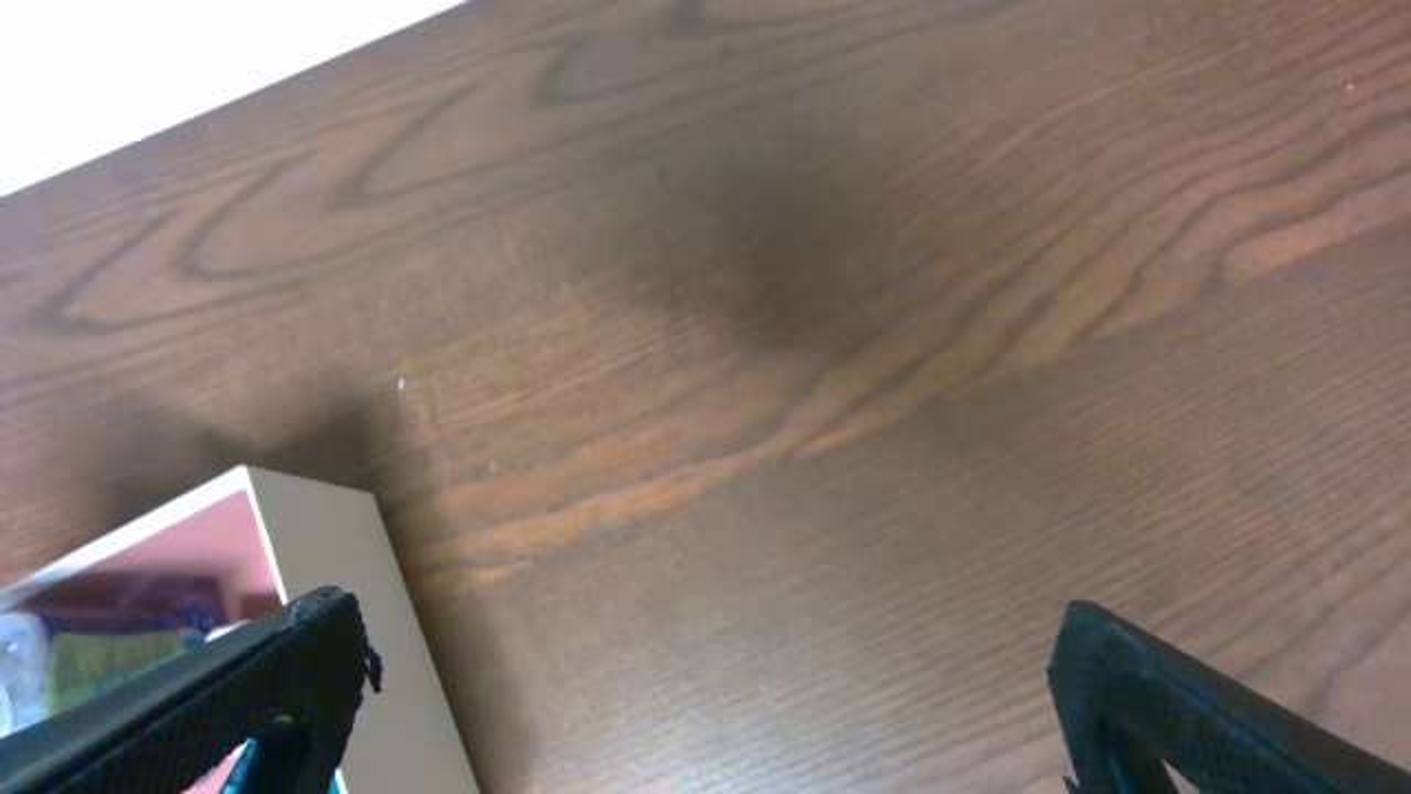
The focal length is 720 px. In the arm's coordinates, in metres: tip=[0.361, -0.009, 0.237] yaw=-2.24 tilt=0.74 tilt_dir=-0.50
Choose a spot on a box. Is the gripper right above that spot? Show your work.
Box: at (276, 532)
Spot straight below the gripper: (781, 628)
Gap right in the image ≈ -0.193 m
Gap up in the image ≈ 0.034 m
Image right, in the arm's axes = (cos(yaw), sin(yaw)) = (cos(-2.24), sin(-2.24)) = (-0.620, -0.784)
Image up, in the arm's axes = (-sin(yaw), cos(yaw)) = (0.784, -0.620)
Move = gap right * image right + gap up * image up = -0.193 * (-0.620, -0.784) + 0.034 * (0.784, -0.620) = (0.146, 0.130) m
Goal = tip + move = (0.361, -0.009) + (0.146, 0.130) = (0.507, 0.121) m
Distance to move = sqrt(0.146^2 + 0.130^2) = 0.195 m
Lined up (within 0.02 m)? 0.195 >= 0.02, so no
